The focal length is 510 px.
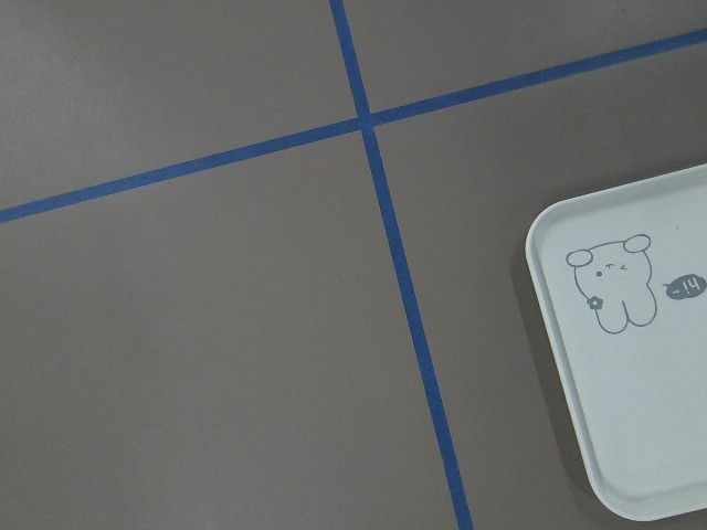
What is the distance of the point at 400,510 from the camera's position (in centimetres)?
36.3

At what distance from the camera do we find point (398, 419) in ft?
1.21

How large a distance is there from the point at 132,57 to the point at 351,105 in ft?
0.59

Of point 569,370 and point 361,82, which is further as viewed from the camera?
point 361,82

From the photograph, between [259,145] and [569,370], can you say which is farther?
[259,145]

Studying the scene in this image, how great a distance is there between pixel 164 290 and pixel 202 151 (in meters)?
0.11

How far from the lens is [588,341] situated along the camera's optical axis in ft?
1.18

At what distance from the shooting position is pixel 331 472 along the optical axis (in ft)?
1.21

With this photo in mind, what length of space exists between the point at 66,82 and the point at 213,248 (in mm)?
182

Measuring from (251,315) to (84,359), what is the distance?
0.13 metres

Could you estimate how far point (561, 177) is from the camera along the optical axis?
0.37 m

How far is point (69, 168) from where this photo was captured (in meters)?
0.40

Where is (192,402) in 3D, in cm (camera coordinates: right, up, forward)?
(-11.9, -9.9, 37.9)

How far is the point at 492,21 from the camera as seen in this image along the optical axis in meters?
0.39

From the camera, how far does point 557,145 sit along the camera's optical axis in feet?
1.23

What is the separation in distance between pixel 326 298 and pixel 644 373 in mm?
229

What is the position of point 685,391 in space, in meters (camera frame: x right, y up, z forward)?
(0.229, -0.085, 0.353)

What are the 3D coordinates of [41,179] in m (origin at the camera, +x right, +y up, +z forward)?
(-0.245, 0.069, 0.402)

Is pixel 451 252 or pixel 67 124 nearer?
pixel 451 252

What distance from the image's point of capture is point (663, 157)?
369 mm
